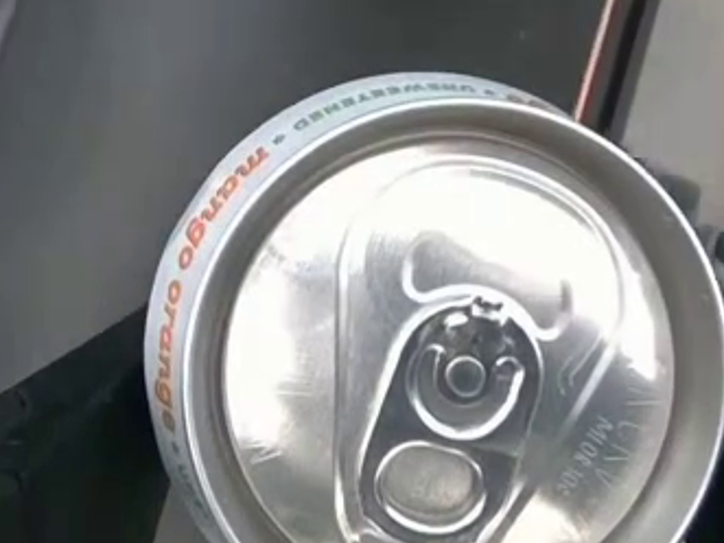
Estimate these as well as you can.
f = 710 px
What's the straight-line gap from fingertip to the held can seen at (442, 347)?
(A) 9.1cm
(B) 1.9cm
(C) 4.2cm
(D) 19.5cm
C
